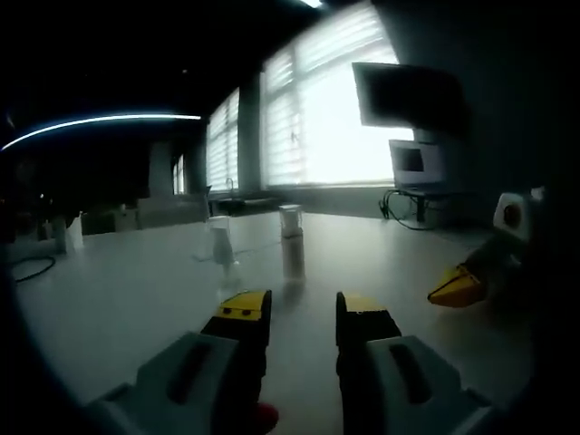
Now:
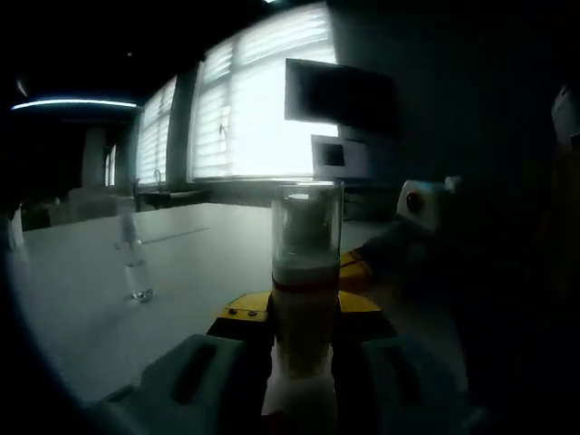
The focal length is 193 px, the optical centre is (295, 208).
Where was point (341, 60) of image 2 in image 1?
[402, 59]
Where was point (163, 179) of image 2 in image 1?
[236, 187]
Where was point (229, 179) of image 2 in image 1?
[305, 186]
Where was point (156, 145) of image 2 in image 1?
[225, 154]
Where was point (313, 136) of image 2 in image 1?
[390, 141]
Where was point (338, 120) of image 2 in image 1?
[412, 124]
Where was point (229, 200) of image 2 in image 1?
[307, 207]
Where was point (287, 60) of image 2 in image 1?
[353, 64]
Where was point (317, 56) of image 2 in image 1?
[379, 57]
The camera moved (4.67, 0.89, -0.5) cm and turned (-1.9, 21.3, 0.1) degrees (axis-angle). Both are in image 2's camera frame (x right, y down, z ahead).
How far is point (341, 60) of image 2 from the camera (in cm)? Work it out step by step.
In image 1: (402, 59)
Lens distortion: too large to triangulate
Estimated depth ~ 103.5 cm
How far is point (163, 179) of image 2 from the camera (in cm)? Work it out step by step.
In image 1: (236, 187)
Lens distortion: too large to triangulate
Estimated depth ~ 233.4 cm
